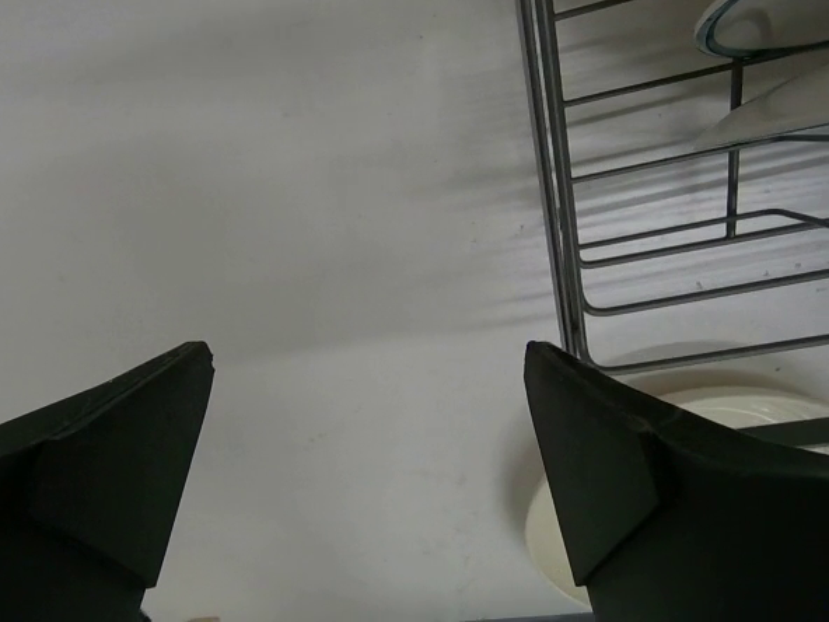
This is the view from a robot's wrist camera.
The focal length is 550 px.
teleop check: sideways distance from claw to the plate at (x=731, y=405)? Reply in plain English. Answer: I'd say 19.4cm to the right.
Along the gripper's pointing direction, how far is the fingertip plane from the plate at (x=731, y=405)? Reply in plain English. Answer: Something like 5.6cm.
